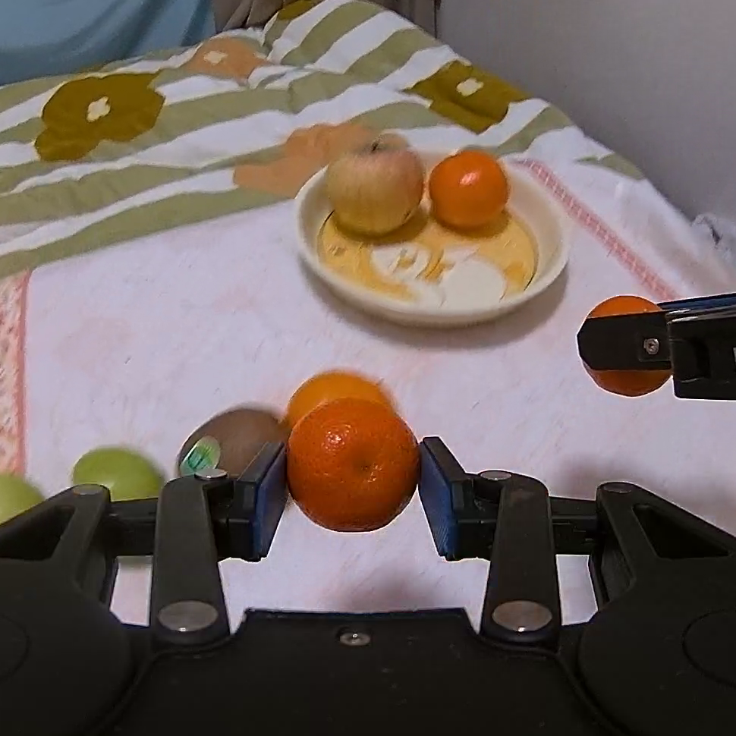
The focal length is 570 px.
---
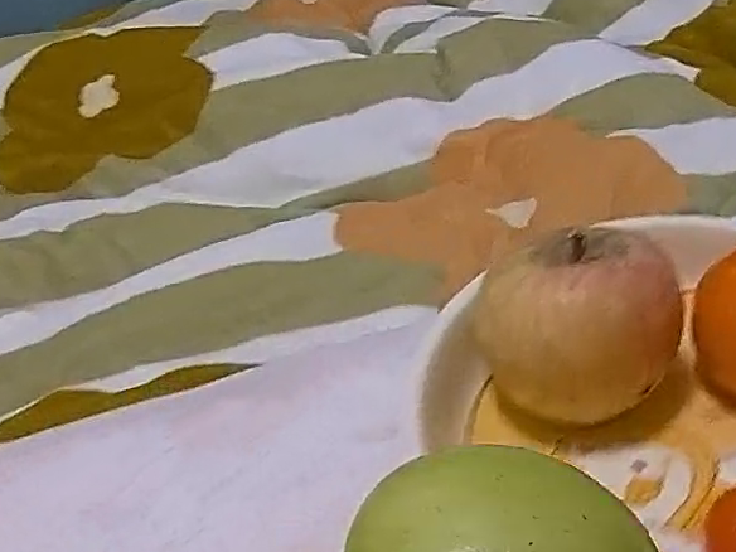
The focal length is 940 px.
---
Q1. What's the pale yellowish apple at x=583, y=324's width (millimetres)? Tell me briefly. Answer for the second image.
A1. Close to 72 mm.

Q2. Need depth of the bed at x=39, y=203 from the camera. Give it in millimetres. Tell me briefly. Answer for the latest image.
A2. Roughly 805 mm from the viewpoint.

